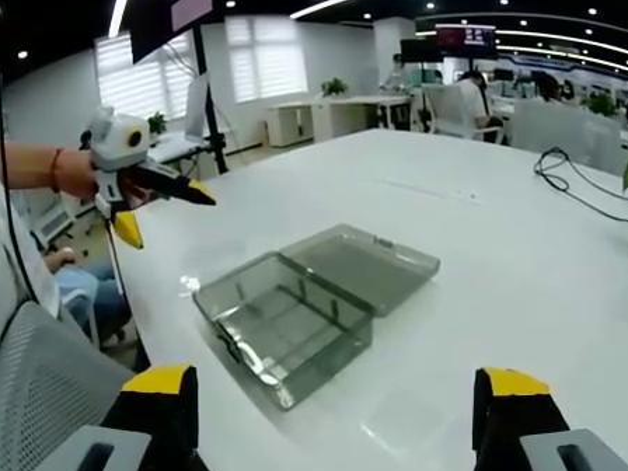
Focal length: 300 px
pixel (248, 184) z distance from camera (meters)	0.8
pixel (446, 41) / the box at (293, 310) distance (meters)	2.9
pixel (403, 24) z distance from camera (meters)	4.7
depth to pixel (446, 41) (meters)	2.1
pixel (523, 87) depth (meters)	4.6
depth of pixel (562, 152) (meters)	0.6
camera depth of the box at (293, 310) (meters)	0.3
